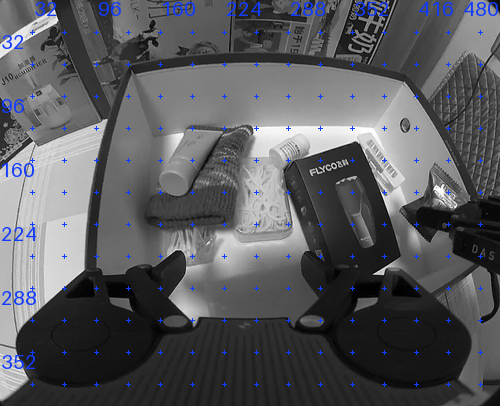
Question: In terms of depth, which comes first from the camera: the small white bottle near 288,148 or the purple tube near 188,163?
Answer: the purple tube

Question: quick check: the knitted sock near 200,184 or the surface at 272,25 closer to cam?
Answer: the knitted sock near 200,184

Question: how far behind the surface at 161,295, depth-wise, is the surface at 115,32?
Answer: ~11.0 centimeters

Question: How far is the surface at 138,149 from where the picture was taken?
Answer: ~21.7 centimeters

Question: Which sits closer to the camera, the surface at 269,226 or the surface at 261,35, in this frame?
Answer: the surface at 269,226

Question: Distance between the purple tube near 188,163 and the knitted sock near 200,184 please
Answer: ~2.3 centimeters

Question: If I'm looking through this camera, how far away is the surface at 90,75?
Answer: ~22.0 centimeters

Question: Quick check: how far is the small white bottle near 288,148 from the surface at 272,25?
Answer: ~20.0 centimeters

